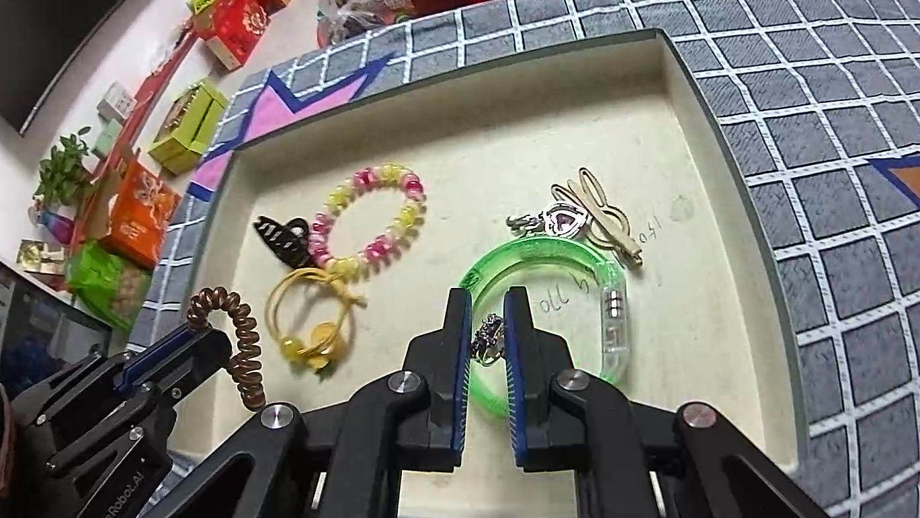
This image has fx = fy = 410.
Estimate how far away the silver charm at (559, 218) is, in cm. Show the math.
Real size ≈ 3.2 cm
Opposite edges: (519, 216), (588, 220)
Size in pixels = √((588 − 519)² + (220 − 216)²) = 69 px
Depth = focal length × real size / size in pixels = 410 × 3.2 / 69 = 19.0 cm
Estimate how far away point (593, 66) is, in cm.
21.0
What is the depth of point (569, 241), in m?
0.165
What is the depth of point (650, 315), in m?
0.153
